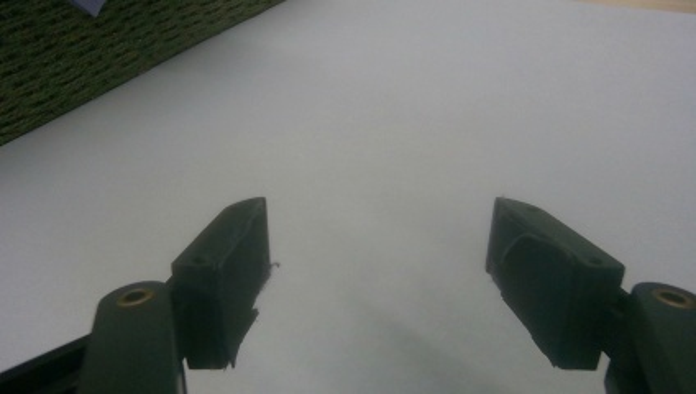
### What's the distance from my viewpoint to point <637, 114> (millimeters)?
220

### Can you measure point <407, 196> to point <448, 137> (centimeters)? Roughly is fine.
6

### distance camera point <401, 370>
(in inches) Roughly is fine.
5

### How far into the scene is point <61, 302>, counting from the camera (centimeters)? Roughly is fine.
18

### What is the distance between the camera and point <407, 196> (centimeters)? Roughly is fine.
20

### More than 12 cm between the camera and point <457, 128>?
Yep.

